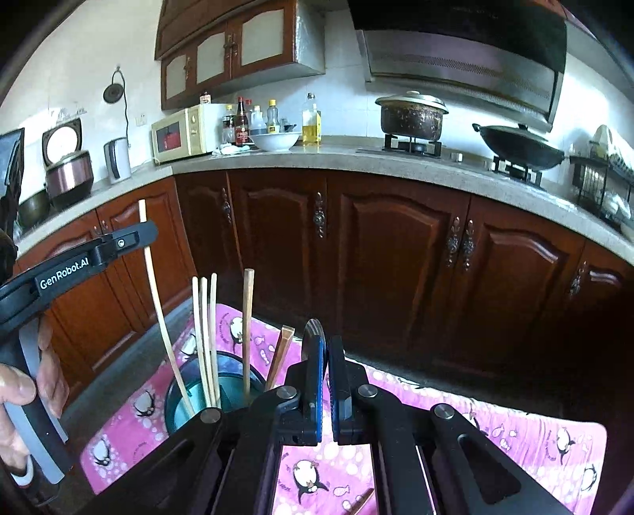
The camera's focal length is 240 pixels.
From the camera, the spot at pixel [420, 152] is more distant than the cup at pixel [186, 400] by 50.4 cm.
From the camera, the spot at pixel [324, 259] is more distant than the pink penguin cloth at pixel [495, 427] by 58.4 cm.
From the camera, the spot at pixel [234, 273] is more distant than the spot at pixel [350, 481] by 84.4 cm.
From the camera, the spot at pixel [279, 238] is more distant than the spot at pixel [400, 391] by 55.9 cm.
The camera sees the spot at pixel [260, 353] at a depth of 36.2 cm.
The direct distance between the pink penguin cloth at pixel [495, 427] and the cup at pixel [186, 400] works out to 38.0 cm.
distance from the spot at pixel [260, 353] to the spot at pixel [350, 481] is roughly 23.2 cm
